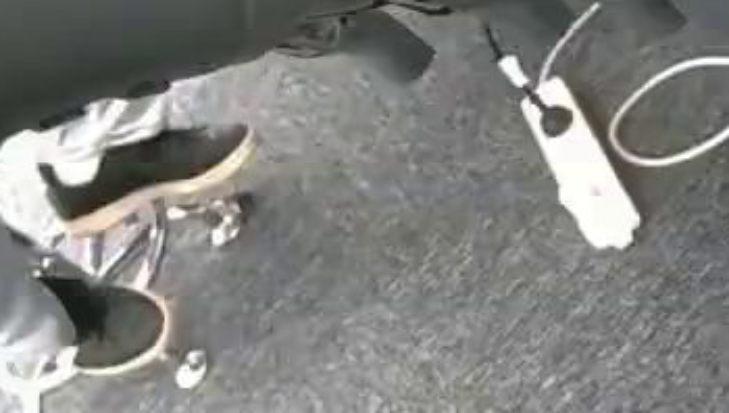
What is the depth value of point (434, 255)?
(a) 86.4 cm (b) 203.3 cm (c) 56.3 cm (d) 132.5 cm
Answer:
a
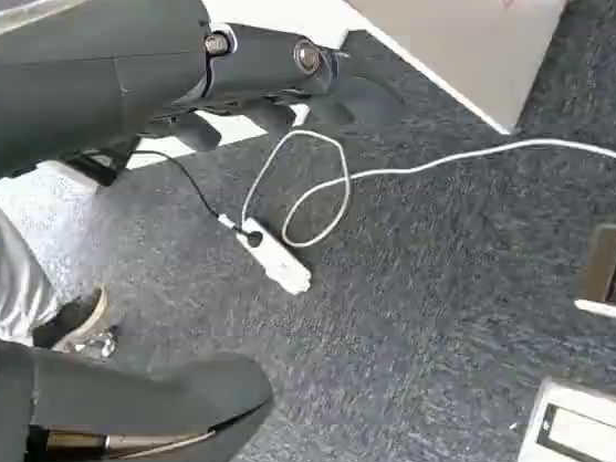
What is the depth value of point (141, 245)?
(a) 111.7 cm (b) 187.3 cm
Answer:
a
